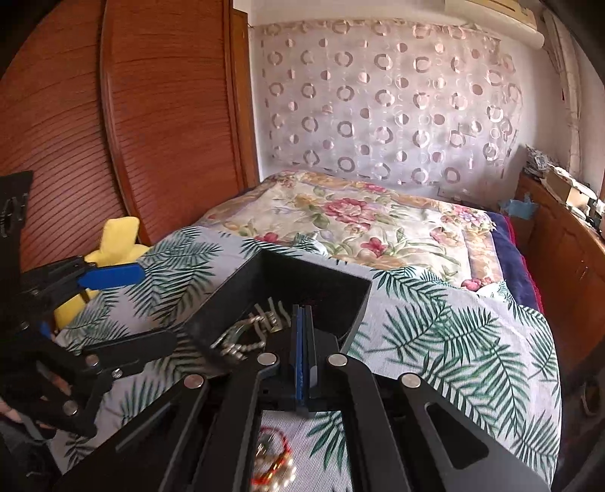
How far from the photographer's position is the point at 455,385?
0.163 meters

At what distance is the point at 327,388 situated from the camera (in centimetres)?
7.1

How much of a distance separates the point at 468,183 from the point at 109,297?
2.203 metres

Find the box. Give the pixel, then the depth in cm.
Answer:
(303, 288), 24.8 cm

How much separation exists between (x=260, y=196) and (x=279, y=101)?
1.321 meters

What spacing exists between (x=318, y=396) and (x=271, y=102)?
2.311 m

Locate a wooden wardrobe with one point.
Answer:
[114, 133]

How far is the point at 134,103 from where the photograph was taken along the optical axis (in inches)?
22.07

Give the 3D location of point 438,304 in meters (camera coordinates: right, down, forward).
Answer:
(0.169, 0.060, 0.247)

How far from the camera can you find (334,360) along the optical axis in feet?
0.254

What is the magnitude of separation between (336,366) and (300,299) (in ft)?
0.590

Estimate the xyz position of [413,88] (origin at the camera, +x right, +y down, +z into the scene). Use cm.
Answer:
(86.6, -129.0, 130.0)

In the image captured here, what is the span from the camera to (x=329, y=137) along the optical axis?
72.83 inches

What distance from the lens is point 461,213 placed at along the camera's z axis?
1.020 meters

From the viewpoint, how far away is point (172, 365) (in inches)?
7.89

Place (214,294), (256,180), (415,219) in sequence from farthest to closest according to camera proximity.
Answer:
(256,180) → (415,219) → (214,294)

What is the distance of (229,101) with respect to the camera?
1.009m

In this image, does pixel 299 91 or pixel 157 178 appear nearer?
pixel 157 178

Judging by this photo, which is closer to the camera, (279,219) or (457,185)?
(279,219)
